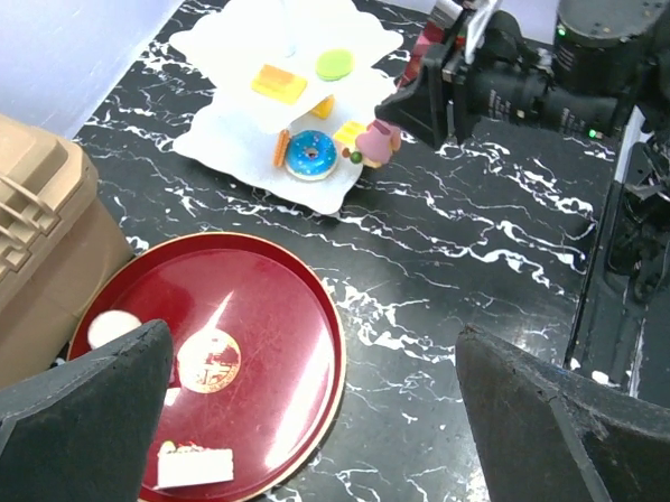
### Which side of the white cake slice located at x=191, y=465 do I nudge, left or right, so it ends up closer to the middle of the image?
Left

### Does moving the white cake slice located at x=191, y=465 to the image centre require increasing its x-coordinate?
Yes

